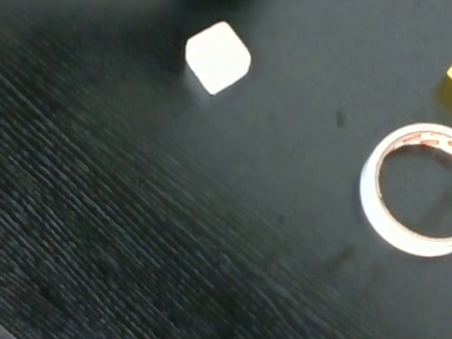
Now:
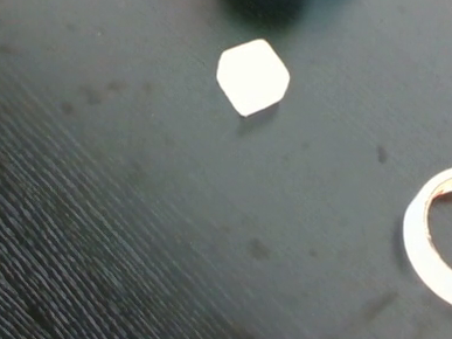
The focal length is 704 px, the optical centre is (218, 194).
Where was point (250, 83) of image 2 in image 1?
[216, 63]
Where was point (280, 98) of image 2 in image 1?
[245, 73]
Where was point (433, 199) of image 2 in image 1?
[386, 157]
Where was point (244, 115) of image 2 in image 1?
[213, 93]
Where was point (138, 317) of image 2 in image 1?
[134, 289]
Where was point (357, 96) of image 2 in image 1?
[317, 62]
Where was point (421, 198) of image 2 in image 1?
[374, 159]
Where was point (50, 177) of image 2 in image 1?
[46, 172]
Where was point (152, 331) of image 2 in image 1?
[147, 300]
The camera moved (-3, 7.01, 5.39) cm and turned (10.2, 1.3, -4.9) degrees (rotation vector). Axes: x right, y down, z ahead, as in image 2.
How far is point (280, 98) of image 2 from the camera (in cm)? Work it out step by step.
Same point in image 1: (245, 73)
Lens distortion: small
Without the rotation = (245, 73) rotated by (-10.2, -1.3, 4.9) degrees = (233, 201)
Shift in y = 201 - 98 = 103 px
Pixels from centre = 201 - 194 = 7 px
Depth = (focal length * move down - pixels from centre * move ahead) / shift = (704 * 7.01 - 7 * 5.39) / 103 = (4935.04 - 37.73) / 103 = 4897.31 / 103 = 47.5 cm
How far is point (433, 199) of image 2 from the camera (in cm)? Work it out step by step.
Same point in image 1: (386, 157)
Lens distortion: small
Without the rotation = (386, 157) rotated by (-10.2, -1.3, 4.9) degrees = (368, 296)
Shift in y = 296 - 199 = 97 px
Pixels from centre = 296 - 194 = 102 px
Depth = (focal length * move down - pixels from centre * move ahead) / shift = (704 * 7.01 - 102 * 5.39) / 97 = (4935.04 - 549.78) / 97 = 4385.26 / 97 = 45.2 cm
